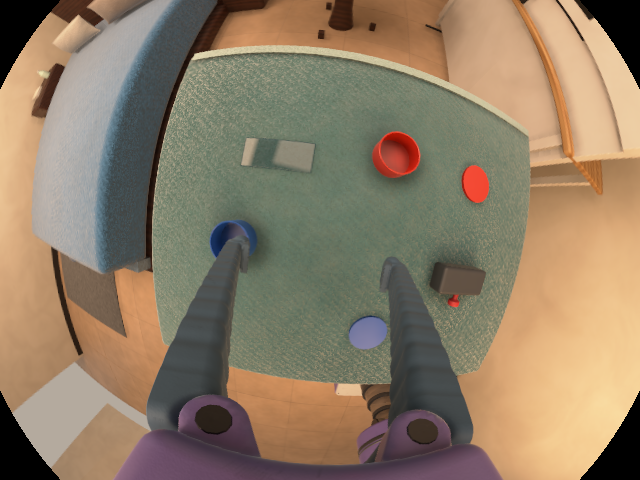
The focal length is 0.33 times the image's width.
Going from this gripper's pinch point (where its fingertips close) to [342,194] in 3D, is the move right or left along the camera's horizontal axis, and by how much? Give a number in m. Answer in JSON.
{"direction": "right", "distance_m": 0.048}

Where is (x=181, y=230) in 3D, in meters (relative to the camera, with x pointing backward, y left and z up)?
(-0.395, 0.301, 0.021)

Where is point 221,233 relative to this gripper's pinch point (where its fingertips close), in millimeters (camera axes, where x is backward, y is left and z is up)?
(-94, 191, 45)

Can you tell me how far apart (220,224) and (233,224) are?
4.2cm

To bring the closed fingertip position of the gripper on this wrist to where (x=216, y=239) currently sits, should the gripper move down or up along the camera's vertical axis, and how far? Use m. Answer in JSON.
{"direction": "up", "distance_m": 0.033}

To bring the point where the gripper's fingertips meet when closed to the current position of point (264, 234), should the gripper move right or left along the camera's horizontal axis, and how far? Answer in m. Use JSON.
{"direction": "left", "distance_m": 0.101}

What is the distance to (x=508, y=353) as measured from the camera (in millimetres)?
828

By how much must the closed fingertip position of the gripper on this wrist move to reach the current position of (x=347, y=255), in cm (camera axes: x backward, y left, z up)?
(-10.7, -5.9, 0.2)

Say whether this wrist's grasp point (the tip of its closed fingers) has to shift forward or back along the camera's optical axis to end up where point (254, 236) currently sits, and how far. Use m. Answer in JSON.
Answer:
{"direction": "forward", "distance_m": 0.084}

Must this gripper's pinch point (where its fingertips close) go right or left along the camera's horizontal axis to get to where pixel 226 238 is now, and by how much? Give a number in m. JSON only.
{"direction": "left", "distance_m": 0.181}

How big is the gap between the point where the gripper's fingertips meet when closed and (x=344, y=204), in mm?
145

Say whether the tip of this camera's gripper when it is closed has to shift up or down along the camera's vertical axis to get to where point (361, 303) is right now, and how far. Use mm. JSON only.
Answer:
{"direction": "down", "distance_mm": 100}

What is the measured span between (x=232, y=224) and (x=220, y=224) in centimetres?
4.2

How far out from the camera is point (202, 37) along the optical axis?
818 millimetres

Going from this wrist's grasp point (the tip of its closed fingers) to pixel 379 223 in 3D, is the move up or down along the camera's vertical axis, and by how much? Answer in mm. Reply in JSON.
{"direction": "up", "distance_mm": 64}

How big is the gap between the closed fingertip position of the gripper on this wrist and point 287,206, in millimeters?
143

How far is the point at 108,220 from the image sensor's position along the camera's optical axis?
657mm

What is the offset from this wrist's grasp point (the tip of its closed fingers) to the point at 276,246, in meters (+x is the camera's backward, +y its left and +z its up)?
(-0.103, 0.078, 0.019)

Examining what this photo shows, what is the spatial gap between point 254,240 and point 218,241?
3.06 inches

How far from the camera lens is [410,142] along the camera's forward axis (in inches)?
13.55
